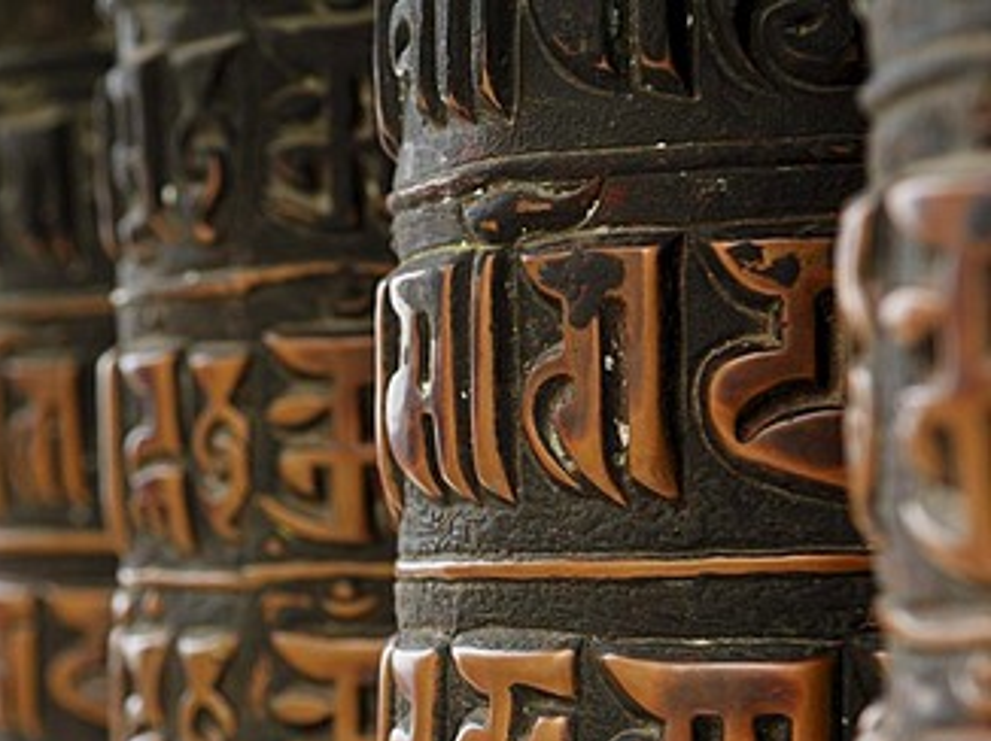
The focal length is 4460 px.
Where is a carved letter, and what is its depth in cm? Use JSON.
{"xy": [603, 372], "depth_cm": 117.4}
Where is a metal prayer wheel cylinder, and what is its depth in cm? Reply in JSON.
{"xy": [25, 417], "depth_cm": 181.8}
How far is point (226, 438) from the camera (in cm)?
148.9
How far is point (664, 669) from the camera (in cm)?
116.4
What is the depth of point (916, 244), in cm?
97.3
